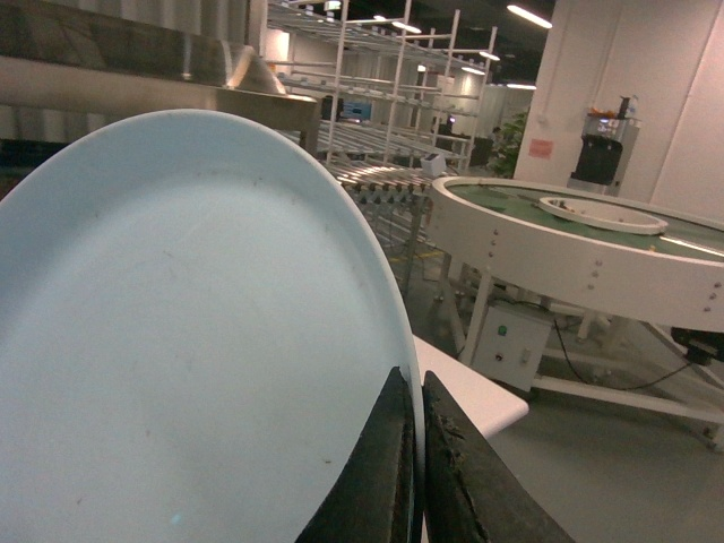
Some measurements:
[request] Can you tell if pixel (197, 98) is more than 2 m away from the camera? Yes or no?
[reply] no
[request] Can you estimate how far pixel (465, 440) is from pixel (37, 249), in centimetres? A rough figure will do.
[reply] approximately 16 cm
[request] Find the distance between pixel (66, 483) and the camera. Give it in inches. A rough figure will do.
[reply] approximately 5 in
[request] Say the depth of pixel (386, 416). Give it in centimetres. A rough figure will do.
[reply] approximately 8 cm
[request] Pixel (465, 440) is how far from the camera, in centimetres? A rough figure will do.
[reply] approximately 8 cm
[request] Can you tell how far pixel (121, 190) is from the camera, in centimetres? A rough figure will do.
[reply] approximately 15 cm
